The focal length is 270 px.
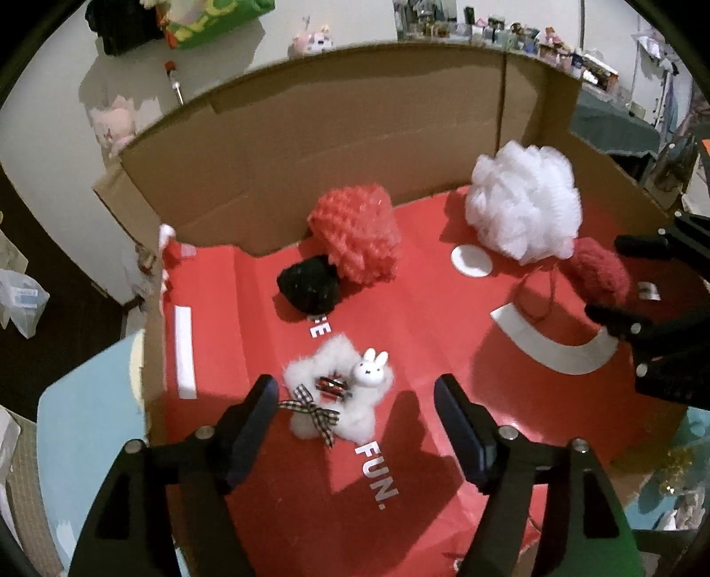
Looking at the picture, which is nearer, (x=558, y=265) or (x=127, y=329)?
(x=558, y=265)

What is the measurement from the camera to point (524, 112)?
16.2 cm

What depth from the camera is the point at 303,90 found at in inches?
4.66

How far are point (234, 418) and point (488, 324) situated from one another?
14.8 centimetres

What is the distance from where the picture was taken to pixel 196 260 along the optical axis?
16.8 centimetres

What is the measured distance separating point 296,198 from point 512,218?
14.8 cm

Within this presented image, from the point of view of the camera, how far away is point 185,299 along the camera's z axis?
0.487ft

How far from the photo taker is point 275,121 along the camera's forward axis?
5.09 inches

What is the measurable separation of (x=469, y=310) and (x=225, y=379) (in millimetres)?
152

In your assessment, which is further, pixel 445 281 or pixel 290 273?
pixel 445 281

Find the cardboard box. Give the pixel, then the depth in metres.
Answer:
(337, 147), 0.159 metres

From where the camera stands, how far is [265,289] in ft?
0.63

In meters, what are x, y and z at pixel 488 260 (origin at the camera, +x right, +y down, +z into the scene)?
(0.098, -0.035, 0.181)

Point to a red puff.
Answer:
(355, 240)

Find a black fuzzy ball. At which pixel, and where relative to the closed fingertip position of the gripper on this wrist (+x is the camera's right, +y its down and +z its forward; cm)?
[309,284], offset (-2.5, -4.8, 1.8)

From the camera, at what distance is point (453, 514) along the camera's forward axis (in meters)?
0.10

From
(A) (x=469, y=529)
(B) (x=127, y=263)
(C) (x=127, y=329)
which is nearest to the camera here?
(A) (x=469, y=529)

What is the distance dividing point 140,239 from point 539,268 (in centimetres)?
27.2

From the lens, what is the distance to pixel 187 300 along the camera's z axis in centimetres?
14.9

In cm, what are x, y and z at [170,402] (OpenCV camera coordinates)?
(-9.0, 4.6, 10.4)
